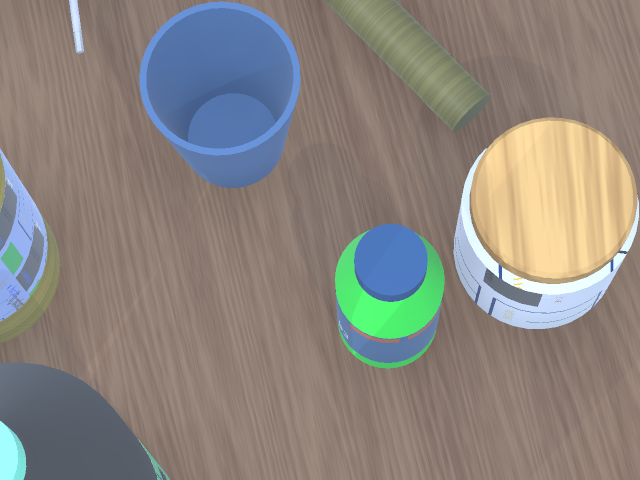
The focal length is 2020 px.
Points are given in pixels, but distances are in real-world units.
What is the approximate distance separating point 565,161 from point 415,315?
9.1cm

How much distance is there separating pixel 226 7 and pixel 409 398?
0.201m

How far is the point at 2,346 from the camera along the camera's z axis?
94.4 cm

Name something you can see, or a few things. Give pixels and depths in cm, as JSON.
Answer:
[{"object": "bottle", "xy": [388, 295], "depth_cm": 81.8}]

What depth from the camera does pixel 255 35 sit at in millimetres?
898

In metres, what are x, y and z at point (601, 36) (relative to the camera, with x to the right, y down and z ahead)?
(0.136, -0.098, 0.973)

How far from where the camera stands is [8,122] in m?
0.969

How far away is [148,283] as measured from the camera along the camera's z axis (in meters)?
0.949

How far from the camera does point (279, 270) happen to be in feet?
3.115

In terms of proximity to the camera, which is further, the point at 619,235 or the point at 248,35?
the point at 248,35

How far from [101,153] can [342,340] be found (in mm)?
147

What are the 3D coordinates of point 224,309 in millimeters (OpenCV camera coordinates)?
(-45, 33, 946)

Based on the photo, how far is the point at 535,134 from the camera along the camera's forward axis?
85.4cm

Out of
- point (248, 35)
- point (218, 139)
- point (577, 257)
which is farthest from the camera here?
point (218, 139)

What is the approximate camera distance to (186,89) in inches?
36.91

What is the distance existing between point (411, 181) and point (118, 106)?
14.6 cm

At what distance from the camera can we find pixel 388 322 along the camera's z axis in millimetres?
846

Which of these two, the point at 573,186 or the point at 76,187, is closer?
the point at 573,186
